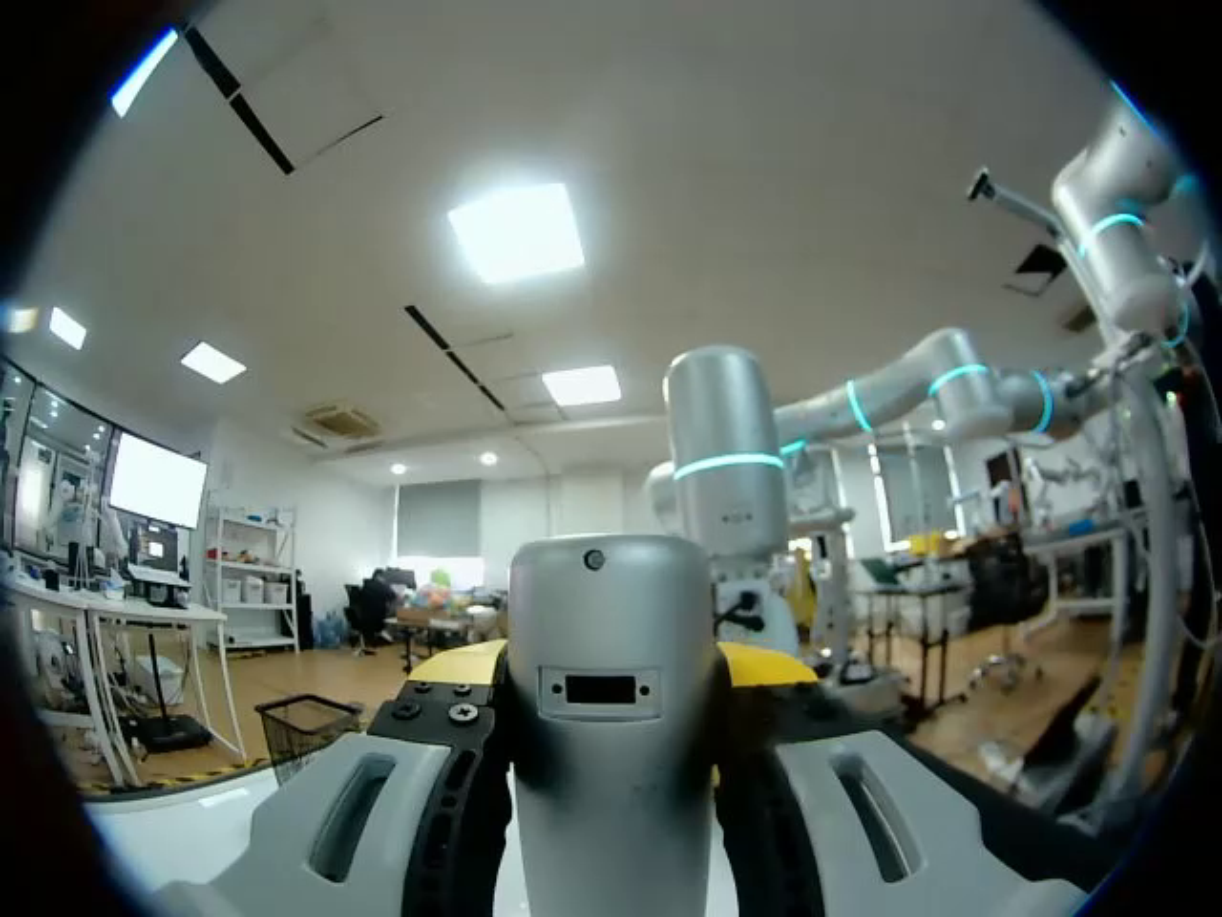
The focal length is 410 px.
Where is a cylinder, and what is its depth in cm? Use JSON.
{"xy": [718, 402], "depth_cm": 32.9}
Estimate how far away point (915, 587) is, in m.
1.675
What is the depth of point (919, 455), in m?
4.065
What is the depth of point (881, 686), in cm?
148.5
